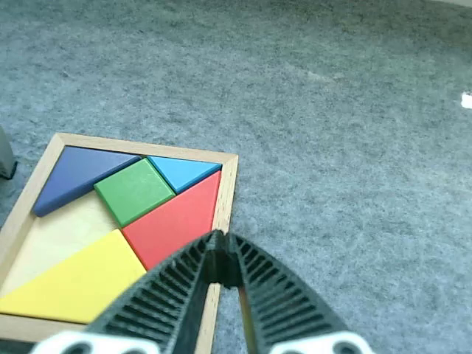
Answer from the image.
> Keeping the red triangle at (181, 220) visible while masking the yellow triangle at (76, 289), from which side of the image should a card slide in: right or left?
left
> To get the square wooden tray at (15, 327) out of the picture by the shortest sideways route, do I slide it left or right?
left
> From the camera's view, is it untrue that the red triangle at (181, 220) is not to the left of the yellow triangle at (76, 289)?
no
